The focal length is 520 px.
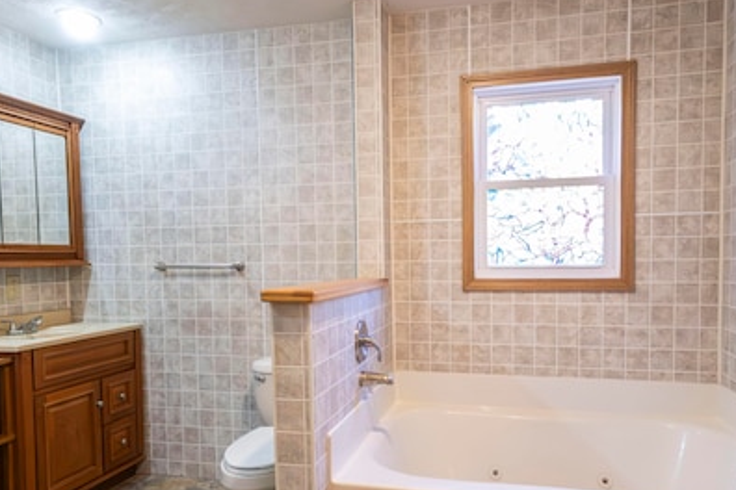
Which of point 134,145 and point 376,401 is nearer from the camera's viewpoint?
point 376,401

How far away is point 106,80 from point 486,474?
286 centimetres

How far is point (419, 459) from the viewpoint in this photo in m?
2.29

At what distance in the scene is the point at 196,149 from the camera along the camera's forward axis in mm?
2889

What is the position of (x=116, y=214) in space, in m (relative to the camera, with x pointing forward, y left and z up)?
(2.98, 1.39, 0.16)

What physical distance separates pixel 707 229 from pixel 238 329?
230cm

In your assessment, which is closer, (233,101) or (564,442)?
(564,442)

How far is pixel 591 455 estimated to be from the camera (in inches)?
87.5

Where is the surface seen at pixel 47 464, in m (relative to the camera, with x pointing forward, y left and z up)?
(2.31, 1.41, -0.98)

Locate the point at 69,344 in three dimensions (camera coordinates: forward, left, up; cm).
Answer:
(248, 138, -47)

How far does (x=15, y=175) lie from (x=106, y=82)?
710 mm

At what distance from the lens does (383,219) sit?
2460 mm

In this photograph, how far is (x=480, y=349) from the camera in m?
2.48

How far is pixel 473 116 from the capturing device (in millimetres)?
2507

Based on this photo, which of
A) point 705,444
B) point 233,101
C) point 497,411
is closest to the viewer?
point 705,444

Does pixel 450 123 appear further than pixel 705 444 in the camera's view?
Yes

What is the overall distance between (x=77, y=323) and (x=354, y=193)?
1.72m

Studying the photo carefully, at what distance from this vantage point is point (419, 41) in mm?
2585

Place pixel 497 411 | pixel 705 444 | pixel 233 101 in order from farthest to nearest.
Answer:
pixel 233 101, pixel 497 411, pixel 705 444

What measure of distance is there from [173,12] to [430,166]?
141 centimetres

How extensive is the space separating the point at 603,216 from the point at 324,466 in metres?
1.67

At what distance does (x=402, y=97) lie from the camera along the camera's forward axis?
2.61 metres

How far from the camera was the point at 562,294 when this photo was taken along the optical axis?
239cm
